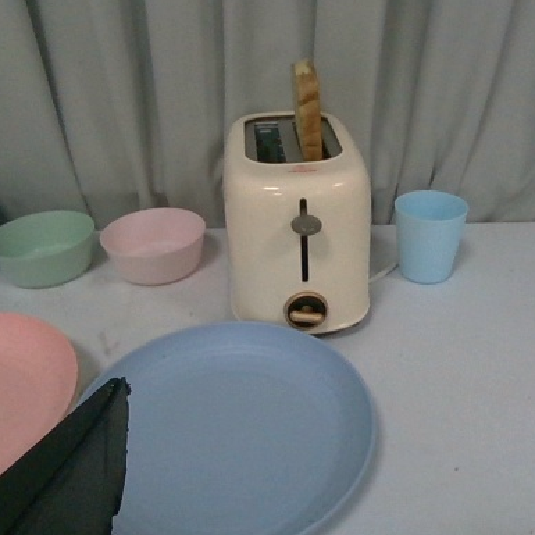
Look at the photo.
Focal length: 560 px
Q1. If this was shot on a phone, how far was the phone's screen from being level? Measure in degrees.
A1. around 60°

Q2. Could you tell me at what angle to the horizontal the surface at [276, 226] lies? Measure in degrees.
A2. around 89°

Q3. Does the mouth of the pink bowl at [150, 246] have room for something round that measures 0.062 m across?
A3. yes

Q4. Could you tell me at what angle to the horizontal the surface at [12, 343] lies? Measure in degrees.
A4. around 32°

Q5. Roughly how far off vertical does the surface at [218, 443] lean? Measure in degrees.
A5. around 89°

